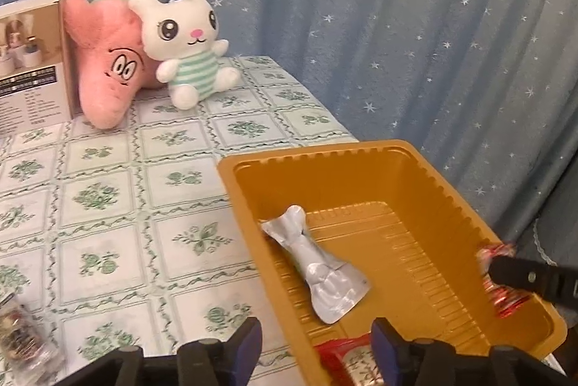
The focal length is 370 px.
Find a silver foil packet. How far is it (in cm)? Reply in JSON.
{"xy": [337, 286], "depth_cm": 29.7}
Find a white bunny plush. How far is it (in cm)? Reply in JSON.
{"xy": [177, 29], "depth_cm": 39.8}
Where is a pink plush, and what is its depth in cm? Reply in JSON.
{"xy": [114, 67], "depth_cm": 40.6}
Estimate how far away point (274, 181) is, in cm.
34.1
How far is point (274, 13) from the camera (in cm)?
64.6
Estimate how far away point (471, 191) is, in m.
1.12
